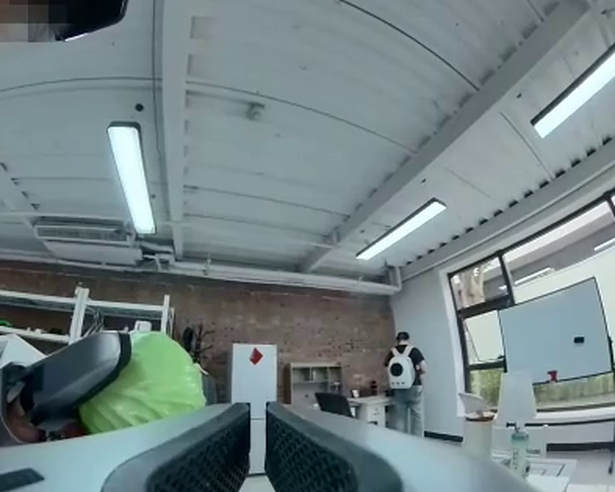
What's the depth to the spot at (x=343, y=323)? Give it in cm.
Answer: 386.3 cm
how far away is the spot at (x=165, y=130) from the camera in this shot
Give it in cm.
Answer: 136.0 cm
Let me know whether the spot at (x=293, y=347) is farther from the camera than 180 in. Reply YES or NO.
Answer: NO
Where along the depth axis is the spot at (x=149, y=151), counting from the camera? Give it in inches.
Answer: 65.1 in
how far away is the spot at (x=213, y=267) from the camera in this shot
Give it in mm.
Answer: 2884 mm
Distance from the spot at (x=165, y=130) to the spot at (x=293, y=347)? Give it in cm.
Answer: 308.8 cm
